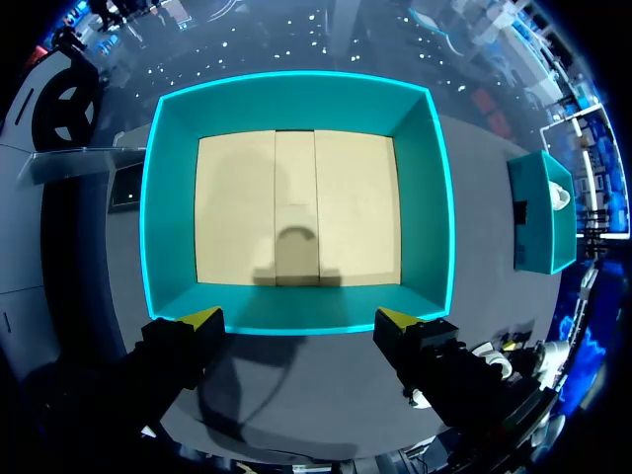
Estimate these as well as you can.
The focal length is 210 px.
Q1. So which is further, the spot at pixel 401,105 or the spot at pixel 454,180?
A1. The spot at pixel 454,180.

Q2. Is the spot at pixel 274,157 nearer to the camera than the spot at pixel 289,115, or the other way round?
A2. The spot at pixel 289,115.

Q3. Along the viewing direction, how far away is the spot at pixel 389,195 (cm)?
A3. 33.5 cm.

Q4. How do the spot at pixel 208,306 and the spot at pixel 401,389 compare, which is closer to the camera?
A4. The spot at pixel 208,306.

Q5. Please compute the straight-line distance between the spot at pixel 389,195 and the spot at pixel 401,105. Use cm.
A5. 15.4 cm.

